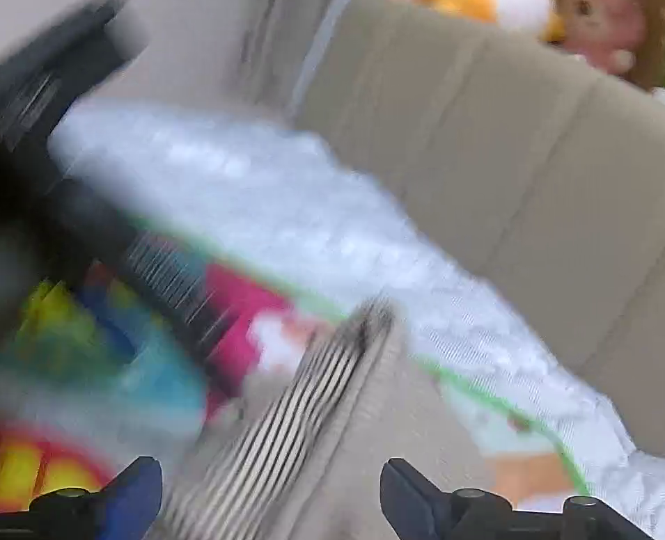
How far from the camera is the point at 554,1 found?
3.034ft

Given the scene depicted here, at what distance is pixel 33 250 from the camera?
180 mm

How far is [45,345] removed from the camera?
291 millimetres

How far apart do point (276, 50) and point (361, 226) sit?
122.3cm

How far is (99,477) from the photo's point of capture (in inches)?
9.17

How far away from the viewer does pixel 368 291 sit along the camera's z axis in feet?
1.711

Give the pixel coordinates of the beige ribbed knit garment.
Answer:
[353, 466]

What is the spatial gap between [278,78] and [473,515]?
1.770 m

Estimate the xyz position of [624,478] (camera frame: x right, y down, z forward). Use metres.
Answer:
(0.281, 0.181, 0.408)

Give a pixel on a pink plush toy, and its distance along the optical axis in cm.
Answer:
[604,10], 91.9 cm

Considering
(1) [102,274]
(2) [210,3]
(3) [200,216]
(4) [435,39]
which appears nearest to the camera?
(1) [102,274]

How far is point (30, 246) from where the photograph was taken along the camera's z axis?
0.178 m

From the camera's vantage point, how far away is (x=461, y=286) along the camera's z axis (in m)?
0.629

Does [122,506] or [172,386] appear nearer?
[122,506]

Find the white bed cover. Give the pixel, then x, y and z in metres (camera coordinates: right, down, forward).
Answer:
(332, 223), at (0.001, -0.057, 0.638)

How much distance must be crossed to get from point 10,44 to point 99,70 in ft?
5.035

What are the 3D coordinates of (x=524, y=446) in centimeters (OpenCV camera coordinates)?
(16.0, 13.8, 39.0)

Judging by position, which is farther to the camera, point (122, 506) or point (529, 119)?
point (529, 119)

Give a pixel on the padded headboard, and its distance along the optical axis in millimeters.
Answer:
(576, 188), 572 millimeters

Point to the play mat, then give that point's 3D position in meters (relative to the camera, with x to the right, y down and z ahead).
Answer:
(95, 348), at (-0.151, 0.048, 0.309)

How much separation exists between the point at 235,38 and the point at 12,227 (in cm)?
169.9

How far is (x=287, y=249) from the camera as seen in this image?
534mm
